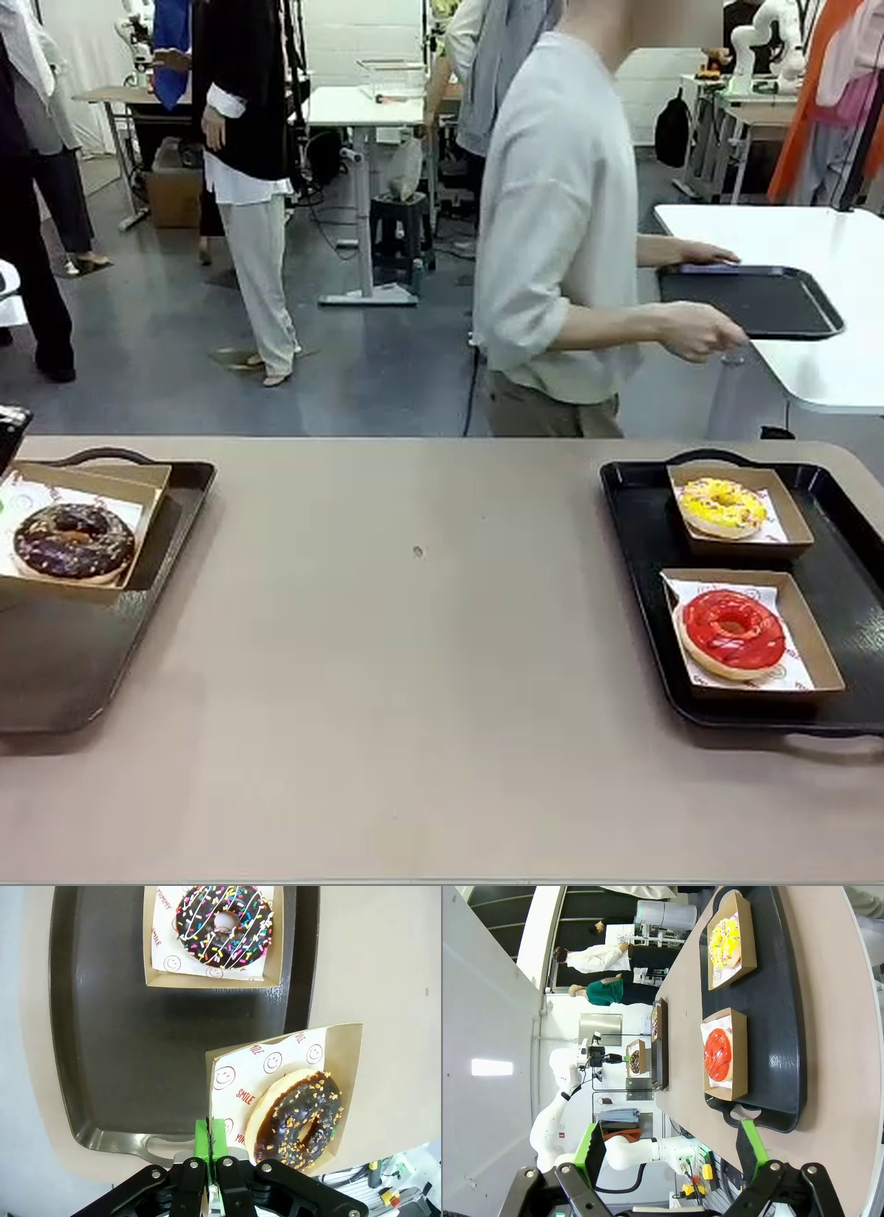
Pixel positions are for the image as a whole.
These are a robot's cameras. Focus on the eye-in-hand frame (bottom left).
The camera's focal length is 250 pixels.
I want to know how far the cardboard box at pixel 338,1041 is from the camera. Report lengths in cm. 17.5 cm
In this picture, how far from the camera is the brown tray at pixel 123,1023 in cm? 26.8 cm
depth from camera for pixel 292,966
Report lengths in cm. 26.8 cm
Could you work out the distance between pixel 117,1005 and the cardboard box at pixel 338,1041 in cm? 22.4 cm
Say whether pixel 291,1078 sits closer to the lens than pixel 117,1005 does. (Y/N) Y
